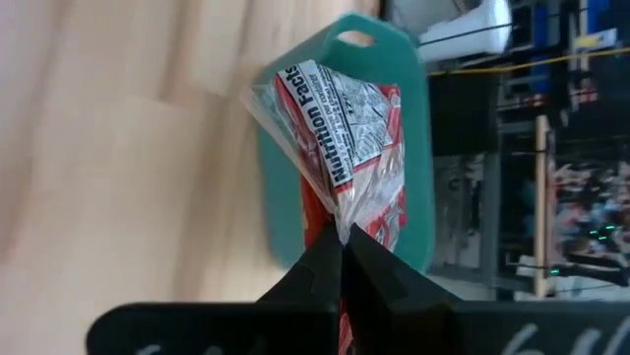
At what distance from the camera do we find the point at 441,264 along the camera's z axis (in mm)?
2629

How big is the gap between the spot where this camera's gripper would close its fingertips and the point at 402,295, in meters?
0.050

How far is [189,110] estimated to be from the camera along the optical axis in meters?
0.294

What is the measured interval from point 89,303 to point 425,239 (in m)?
0.344

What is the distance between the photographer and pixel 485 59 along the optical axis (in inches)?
88.63

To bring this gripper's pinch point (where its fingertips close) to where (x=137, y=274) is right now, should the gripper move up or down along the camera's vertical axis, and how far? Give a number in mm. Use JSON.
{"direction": "down", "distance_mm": 61}

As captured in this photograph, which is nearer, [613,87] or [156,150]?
[156,150]

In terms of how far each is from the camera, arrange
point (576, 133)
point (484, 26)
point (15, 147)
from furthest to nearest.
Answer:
point (576, 133)
point (484, 26)
point (15, 147)

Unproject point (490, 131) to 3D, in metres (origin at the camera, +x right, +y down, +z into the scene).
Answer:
(1.129, -0.300, 2.001)

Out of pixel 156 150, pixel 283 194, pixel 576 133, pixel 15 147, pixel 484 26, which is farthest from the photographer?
pixel 576 133

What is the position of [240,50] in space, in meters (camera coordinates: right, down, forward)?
(-0.075, -0.134, 0.333)

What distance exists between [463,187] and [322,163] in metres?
2.822

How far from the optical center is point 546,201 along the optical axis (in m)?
2.203

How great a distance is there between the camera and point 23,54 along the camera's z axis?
0.209 meters

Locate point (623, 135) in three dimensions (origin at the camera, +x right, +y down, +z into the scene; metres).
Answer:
(2.137, -0.298, 2.166)

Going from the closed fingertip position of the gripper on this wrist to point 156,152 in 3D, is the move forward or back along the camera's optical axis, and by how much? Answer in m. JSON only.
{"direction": "forward", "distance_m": 0.163}

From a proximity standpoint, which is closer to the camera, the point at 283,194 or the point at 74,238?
the point at 74,238

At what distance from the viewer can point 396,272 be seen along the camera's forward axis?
69 mm

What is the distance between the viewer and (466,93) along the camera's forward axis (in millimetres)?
2058

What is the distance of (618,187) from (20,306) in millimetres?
3164

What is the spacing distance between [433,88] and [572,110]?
1042mm

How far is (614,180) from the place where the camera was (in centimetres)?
228.4

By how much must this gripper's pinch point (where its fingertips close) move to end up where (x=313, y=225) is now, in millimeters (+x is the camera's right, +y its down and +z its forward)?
(-10, -3, 0)

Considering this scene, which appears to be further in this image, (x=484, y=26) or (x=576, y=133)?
(x=576, y=133)

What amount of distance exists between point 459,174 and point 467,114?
73.0 cm

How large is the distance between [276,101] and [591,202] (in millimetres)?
3085

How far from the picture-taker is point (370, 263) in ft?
0.244
